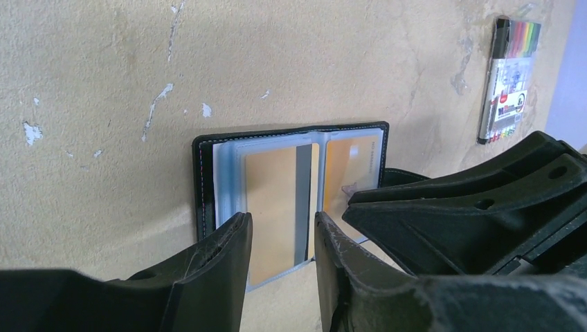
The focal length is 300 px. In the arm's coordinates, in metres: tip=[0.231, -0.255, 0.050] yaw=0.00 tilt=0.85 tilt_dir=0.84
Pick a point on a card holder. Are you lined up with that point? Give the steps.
Card holder: pixel (282, 174)
Spot straight below the gripper: (248, 199)
Offset right in the picture: about 0.023 m
Offset up in the picture: about 0.013 m
Picture right, in the arm's axes = (cos(yaw), sin(yaw)) = (cos(0.00), sin(0.00)) = (1.000, 0.000)
Picture up, in the arm's axes = (-sin(yaw), cos(yaw)) = (0.000, 1.000)
Move = offset right * picture right + offset up * picture up = 0.023 * (1.000, 0.000) + 0.013 * (0.000, 1.000) = (0.023, 0.013) m
New position = tip + move = (0.231, -0.255) + (0.023, 0.013) = (0.254, -0.242) m
Distance to move = sqrt(0.023^2 + 0.013^2) = 0.026 m
Lined up (within 0.02 m)? 0.026 >= 0.02, so no
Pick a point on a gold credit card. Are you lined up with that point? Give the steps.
Gold credit card: pixel (351, 176)
Spot straight below the gripper: (248, 199)
Offset right in the picture: about 0.084 m
Offset up in the picture: about 0.003 m
Picture right, in the arm's axes = (cos(yaw), sin(yaw)) = (cos(0.00), sin(0.00)) = (1.000, 0.000)
Picture up, in the arm's axes = (-sin(yaw), cos(yaw)) = (0.000, 1.000)
Move = offset right * picture right + offset up * picture up = 0.084 * (1.000, 0.000) + 0.003 * (0.000, 1.000) = (0.084, 0.003) m
New position = tip + move = (0.231, -0.255) + (0.084, 0.003) = (0.315, -0.252) m
Distance to move = sqrt(0.084^2 + 0.003^2) = 0.084 m
Lined up (within 0.02 m)? 0.084 >= 0.02, so no
